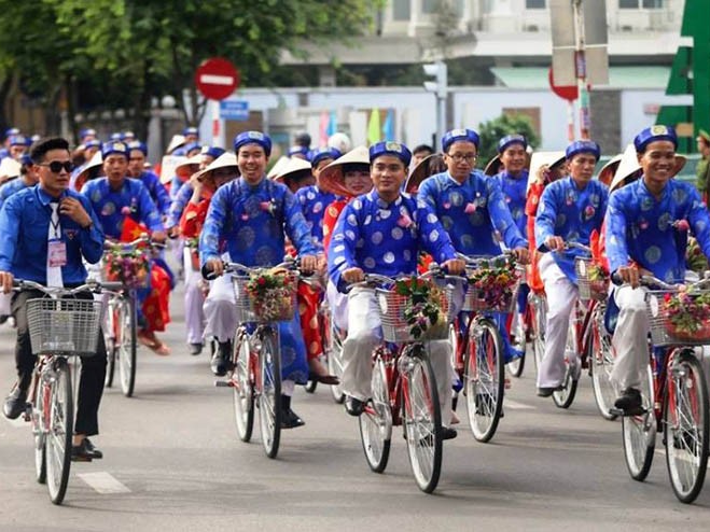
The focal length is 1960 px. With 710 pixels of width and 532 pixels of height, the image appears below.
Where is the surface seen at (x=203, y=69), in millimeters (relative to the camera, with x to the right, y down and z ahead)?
(-2258, -2923, 29093)

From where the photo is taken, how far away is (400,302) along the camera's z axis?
33.0 ft

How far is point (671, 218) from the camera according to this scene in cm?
1072

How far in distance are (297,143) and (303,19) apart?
10.2 metres

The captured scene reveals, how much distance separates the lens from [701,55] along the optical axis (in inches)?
881

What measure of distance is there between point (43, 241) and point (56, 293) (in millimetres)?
644

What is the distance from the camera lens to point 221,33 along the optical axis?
34.0 m

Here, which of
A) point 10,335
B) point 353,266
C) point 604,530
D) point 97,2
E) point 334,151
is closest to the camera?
point 604,530

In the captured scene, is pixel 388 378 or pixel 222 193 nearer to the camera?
pixel 388 378

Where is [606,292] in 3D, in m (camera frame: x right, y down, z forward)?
(1.62, 0.17, 12.61)

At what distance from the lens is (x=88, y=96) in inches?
2388

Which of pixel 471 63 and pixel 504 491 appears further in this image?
pixel 471 63

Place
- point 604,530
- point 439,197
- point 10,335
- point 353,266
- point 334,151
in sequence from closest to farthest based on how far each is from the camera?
point 604,530 → point 353,266 → point 439,197 → point 334,151 → point 10,335

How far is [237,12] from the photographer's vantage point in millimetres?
33611

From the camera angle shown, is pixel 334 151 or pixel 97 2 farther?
pixel 97 2

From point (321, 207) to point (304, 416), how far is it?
2806 mm

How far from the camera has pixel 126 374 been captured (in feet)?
49.0

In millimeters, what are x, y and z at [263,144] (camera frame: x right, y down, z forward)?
(-575, -761, 12285)

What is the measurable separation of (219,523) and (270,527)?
0.27m

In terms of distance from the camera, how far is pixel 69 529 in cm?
918

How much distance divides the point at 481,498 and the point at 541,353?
5232mm

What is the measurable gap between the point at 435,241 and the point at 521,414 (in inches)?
115

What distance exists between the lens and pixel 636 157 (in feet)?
40.2
